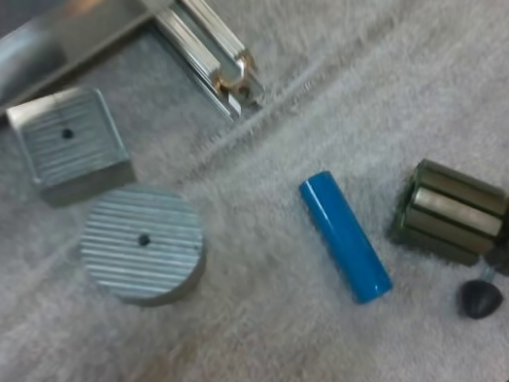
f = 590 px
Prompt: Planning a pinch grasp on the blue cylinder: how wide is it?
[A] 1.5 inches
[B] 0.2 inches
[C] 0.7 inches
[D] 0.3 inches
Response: C

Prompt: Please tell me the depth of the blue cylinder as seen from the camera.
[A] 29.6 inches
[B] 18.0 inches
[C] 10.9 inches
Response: C

